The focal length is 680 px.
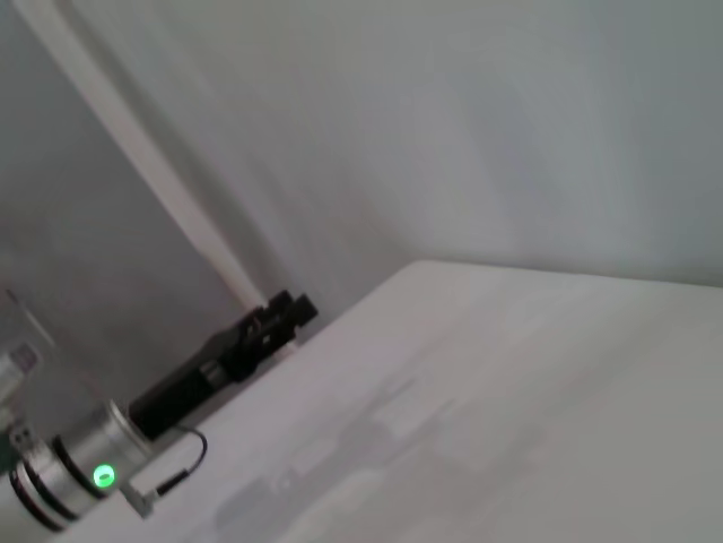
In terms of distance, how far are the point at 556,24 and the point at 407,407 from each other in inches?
12.55

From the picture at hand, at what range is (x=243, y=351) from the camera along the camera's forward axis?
0.521 m

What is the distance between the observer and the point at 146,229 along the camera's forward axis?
2013 mm

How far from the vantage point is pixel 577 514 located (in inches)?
15.41

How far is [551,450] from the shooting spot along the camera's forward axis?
445 mm

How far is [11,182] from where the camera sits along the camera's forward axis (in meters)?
1.850

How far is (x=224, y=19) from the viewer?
933 millimetres

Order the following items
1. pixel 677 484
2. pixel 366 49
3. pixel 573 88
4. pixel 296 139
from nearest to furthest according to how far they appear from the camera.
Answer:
pixel 677 484 → pixel 573 88 → pixel 366 49 → pixel 296 139

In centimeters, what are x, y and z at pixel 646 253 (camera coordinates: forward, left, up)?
(55.3, -22.2, 1.5)

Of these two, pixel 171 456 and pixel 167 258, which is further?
pixel 167 258

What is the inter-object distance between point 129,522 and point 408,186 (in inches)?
18.12

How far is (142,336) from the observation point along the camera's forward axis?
2058mm

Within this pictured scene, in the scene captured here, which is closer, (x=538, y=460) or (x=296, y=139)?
(x=538, y=460)

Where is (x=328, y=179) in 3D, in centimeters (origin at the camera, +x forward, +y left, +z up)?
(98.1, 5.9, 13.5)

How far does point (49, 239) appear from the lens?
6.284ft

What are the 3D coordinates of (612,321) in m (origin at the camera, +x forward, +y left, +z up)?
(0.531, -0.188, -0.038)

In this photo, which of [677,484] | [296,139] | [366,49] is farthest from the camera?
[296,139]

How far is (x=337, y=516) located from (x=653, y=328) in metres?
0.267

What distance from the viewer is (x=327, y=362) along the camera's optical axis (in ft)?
2.437

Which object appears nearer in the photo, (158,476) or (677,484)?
(677,484)

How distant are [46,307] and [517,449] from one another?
178.6 cm

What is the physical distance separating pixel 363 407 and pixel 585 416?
8.74 inches

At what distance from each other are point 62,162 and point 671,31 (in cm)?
181.4
